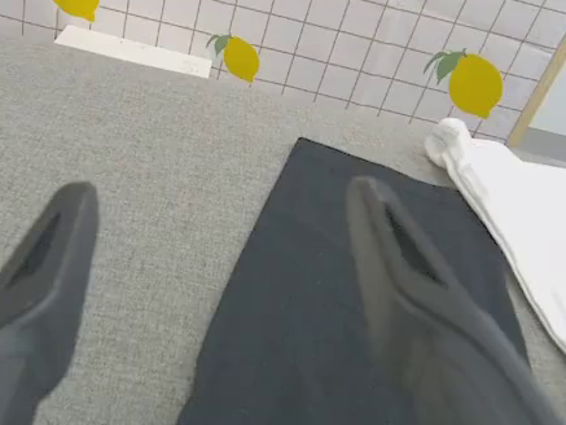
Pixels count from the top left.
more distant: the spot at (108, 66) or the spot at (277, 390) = spot at (108, 66)
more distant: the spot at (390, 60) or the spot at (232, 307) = spot at (390, 60)
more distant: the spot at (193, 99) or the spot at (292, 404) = spot at (193, 99)
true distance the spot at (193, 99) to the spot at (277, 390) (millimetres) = 192
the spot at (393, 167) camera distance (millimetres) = 352
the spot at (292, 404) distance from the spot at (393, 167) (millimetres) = 171
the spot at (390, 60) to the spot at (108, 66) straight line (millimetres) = 575
